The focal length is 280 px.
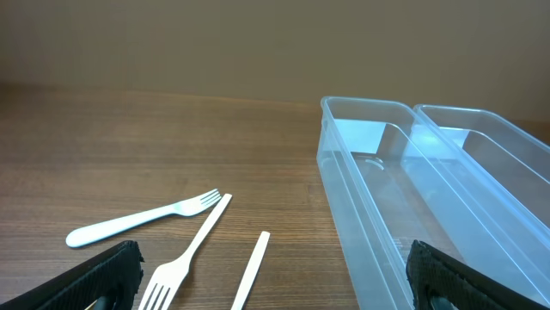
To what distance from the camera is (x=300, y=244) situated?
0.304m

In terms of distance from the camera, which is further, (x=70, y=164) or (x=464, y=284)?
(x=70, y=164)

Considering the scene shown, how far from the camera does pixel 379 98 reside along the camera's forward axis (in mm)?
629

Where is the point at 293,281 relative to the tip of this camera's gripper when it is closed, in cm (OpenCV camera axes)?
(1.8, 8.7, 17.3)

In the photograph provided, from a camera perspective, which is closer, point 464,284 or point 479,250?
point 464,284

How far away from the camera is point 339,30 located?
0.543 m

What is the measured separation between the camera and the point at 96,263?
7.4 centimetres

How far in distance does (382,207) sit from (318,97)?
32.5cm

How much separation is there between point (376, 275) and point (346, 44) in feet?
1.550

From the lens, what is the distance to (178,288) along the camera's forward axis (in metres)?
0.249

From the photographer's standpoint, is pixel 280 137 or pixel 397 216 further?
pixel 280 137

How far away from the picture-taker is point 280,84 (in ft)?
1.971

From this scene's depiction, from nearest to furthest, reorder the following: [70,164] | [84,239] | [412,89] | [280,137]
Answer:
[84,239]
[70,164]
[280,137]
[412,89]

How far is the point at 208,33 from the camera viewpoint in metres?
0.537

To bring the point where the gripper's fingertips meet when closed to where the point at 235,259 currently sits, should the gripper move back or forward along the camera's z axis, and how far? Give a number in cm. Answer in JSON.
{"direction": "forward", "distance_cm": 18.5}

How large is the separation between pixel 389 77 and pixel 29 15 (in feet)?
2.330

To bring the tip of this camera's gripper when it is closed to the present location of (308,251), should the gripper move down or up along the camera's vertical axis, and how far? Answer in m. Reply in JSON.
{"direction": "down", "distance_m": 0.068}

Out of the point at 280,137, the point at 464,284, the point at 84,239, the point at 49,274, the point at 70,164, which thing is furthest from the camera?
the point at 280,137

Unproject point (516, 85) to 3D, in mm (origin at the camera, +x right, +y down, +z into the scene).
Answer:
(543, -158, 622)

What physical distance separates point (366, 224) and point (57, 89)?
0.644 m

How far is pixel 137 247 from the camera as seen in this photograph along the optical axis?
3.71 inches

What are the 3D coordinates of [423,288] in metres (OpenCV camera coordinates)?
(0.046, 0.041, 0.086)

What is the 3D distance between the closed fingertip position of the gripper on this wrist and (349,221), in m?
0.206

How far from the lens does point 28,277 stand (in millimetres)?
243

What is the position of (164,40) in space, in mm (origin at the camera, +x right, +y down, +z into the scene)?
(-217, -224, 541)

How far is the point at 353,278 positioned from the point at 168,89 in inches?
20.42

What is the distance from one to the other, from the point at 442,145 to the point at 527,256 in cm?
14.4
